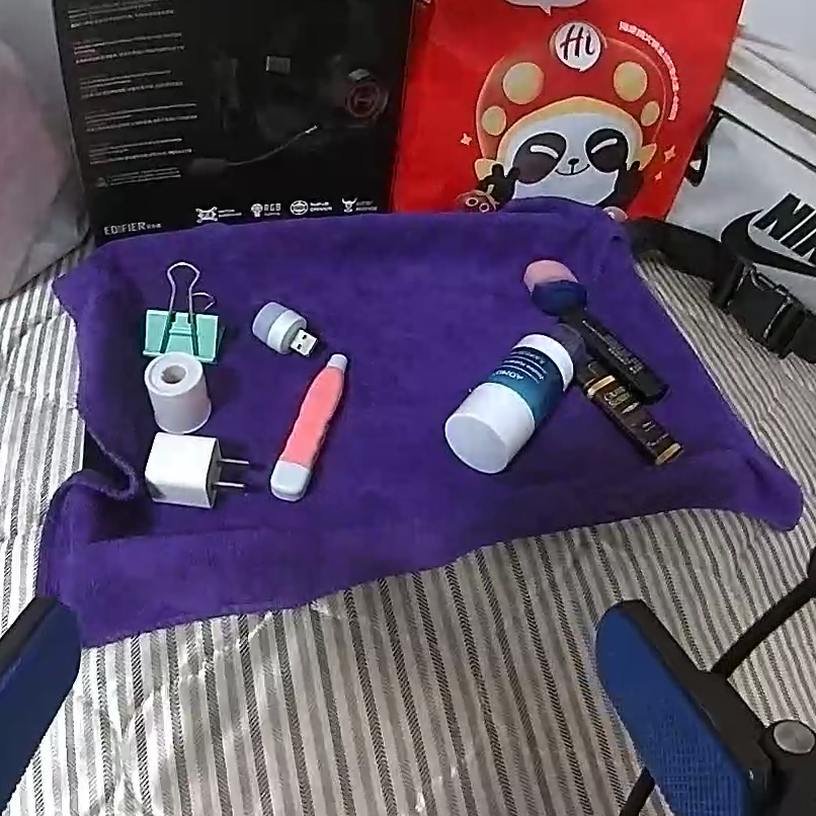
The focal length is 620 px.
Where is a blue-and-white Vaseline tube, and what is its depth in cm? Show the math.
Pixel: (502, 411)
Opposite edges: (491, 372), (545, 419)
Span in the image = sqrt((545 - 491)**2 + (419 - 372)**2) = 72 px
Physical span ~ 3.5 cm
Distance from the camera = focal length * physical span / span in the image = 620 * 3.5 / 72 = 30.1 cm
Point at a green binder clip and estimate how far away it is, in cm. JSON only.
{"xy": [176, 329], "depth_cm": 32.9}
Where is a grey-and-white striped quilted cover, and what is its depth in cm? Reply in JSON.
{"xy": [345, 813], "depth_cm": 20.7}
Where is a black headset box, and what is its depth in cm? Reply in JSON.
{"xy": [233, 41], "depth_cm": 30.4}
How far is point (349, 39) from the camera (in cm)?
31.6
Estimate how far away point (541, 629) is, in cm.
25.7
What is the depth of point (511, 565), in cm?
27.6
